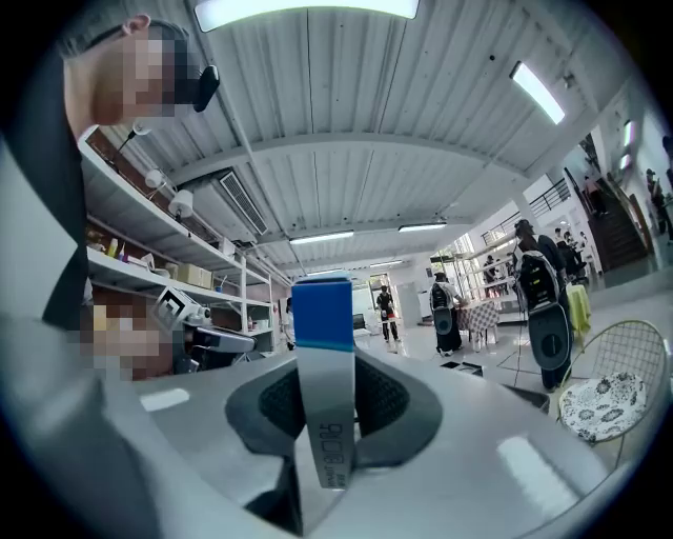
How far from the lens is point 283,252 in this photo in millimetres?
3973

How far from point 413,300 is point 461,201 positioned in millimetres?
3702

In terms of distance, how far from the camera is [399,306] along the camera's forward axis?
5311 mm

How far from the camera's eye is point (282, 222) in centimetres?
260.5

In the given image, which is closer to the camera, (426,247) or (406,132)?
(406,132)

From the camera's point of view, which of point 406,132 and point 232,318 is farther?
point 232,318

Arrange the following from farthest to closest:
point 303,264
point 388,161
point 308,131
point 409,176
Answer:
point 303,264, point 409,176, point 388,161, point 308,131

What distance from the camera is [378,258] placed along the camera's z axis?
4.75 metres

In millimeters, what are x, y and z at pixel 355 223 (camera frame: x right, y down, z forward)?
(412, -963, 3242)

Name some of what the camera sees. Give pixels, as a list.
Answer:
- bandage box (322,315)

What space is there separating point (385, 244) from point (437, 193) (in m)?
2.24

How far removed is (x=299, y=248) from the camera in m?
3.91

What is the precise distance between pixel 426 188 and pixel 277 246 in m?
3.37

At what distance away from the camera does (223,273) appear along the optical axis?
194.2 cm

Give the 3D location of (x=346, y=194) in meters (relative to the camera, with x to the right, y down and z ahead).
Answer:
(0.161, -1.194, 2.372)

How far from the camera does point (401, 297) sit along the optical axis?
17.807 feet

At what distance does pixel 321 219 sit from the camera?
2.94 m

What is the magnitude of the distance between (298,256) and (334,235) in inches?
71.17
